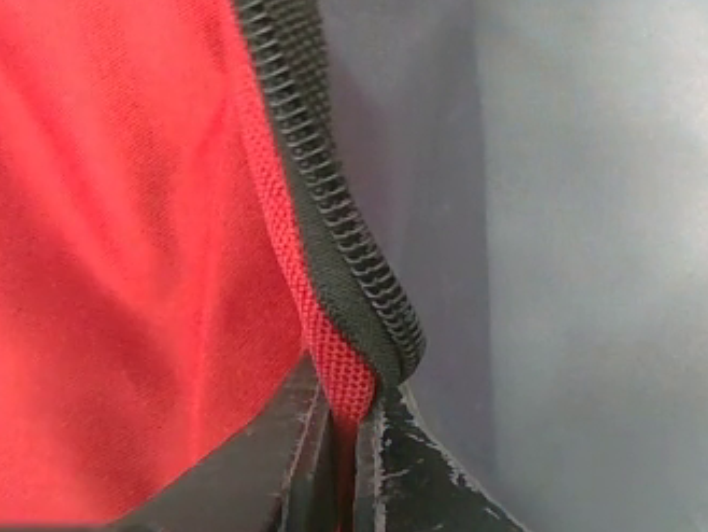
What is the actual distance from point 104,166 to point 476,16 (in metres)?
0.12

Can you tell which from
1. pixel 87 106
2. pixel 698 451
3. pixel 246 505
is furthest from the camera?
pixel 87 106

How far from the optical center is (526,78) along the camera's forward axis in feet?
0.73

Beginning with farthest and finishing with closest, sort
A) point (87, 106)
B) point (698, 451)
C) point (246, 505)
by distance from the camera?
point (87, 106)
point (698, 451)
point (246, 505)

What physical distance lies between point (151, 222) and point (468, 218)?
0.09m

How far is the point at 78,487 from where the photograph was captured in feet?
0.71

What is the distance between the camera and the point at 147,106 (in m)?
0.25

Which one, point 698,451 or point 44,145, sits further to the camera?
point 44,145

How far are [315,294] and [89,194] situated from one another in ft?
0.51

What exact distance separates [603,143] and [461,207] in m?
0.04

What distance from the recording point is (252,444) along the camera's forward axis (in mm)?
100

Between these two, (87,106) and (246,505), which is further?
(87,106)

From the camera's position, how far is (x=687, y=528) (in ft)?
0.65

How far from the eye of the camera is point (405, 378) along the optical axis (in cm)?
12.0

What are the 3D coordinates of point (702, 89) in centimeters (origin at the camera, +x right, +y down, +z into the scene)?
(9.1, -4.6, 21.3)

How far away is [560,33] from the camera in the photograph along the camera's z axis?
0.22 meters

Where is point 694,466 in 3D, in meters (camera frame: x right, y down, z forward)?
(0.082, 0.048, 0.199)

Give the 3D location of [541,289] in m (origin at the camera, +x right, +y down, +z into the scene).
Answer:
(0.047, 0.006, 0.211)

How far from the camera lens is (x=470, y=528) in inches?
3.02

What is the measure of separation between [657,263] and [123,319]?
14.3 centimetres

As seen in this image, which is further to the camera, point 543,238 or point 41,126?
point 41,126

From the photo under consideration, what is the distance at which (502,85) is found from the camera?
222 millimetres
